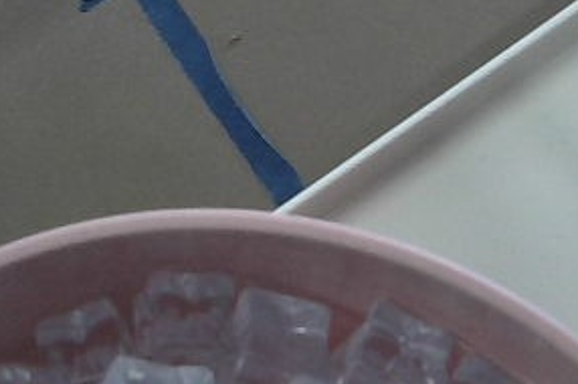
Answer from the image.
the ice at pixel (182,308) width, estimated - 0.8 inches
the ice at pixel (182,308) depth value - 8.0 inches
